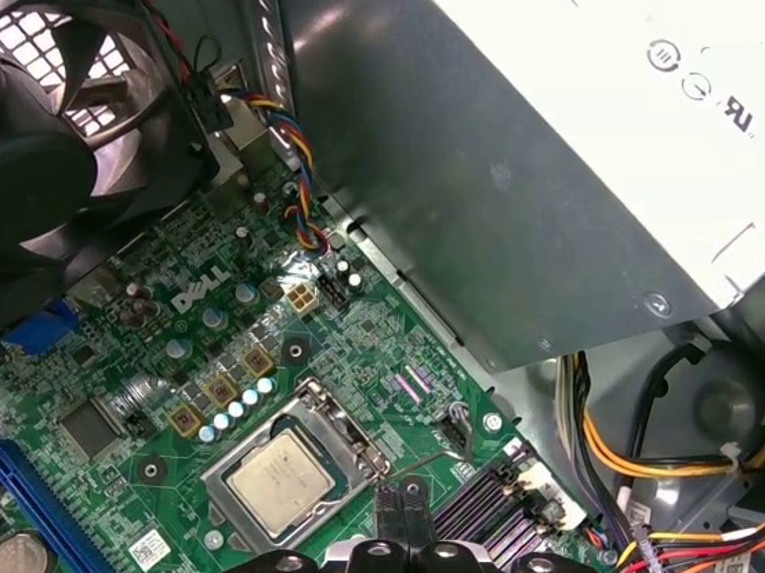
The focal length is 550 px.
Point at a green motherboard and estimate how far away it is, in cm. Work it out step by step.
Position in the image: (129, 483)
Endpoints: (84, 532), (395, 288)
Apparent size = sqrt((395 - 84)**2 + (532 - 288)**2) = 395 px
True size ~ 16.1 cm
Depth = focal length * true size / apparent size = 550 * 16.1 / 395 = 22.4 cm
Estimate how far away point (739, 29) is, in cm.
10.2
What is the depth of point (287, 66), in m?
0.18
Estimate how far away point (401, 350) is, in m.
0.23
